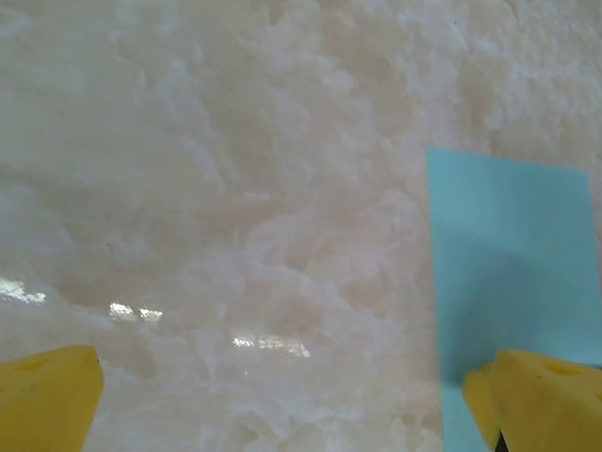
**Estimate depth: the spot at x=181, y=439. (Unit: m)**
0.16 m

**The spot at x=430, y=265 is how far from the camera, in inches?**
9 in

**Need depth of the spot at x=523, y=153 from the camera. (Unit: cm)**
30 cm

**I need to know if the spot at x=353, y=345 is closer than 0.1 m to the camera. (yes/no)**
no

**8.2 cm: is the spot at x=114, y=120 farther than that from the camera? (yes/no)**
yes

